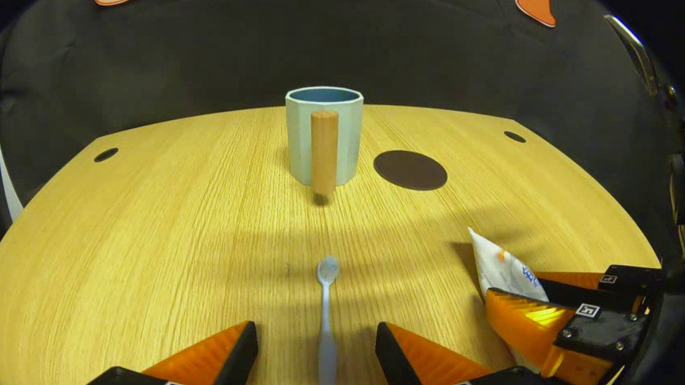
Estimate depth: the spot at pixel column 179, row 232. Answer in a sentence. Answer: The camera is separated from the spot at pixel column 179, row 232 by 8.3in.
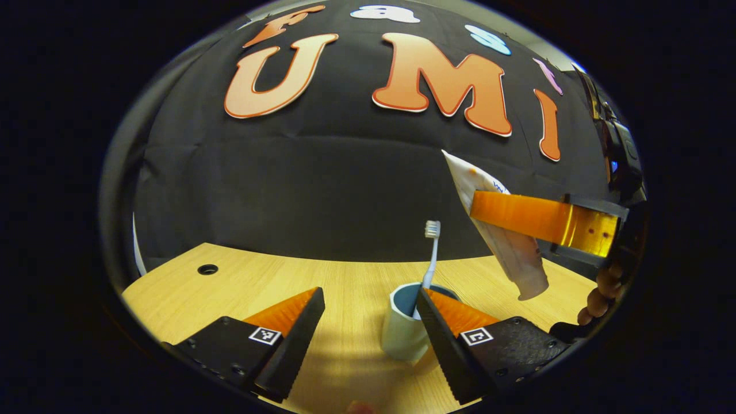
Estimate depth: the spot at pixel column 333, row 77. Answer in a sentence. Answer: The camera is separated from the spot at pixel column 333, row 77 by 5.2in.
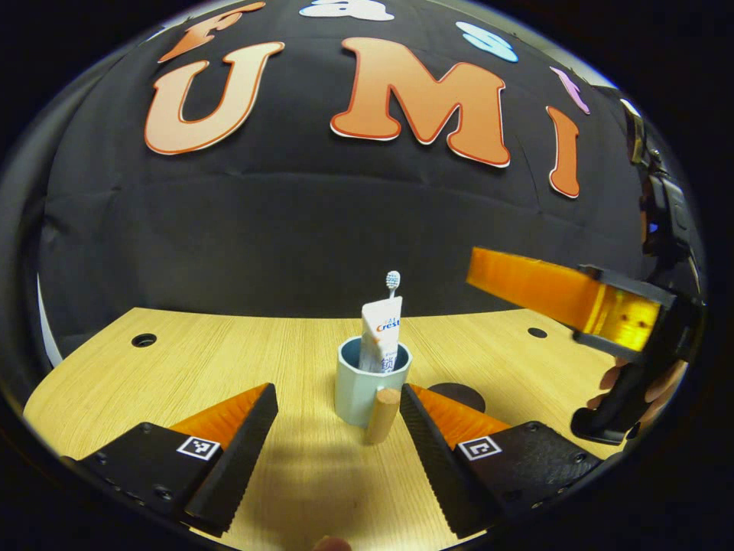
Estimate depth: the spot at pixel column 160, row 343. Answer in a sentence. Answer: The camera is separated from the spot at pixel column 160, row 343 by 5.4in.
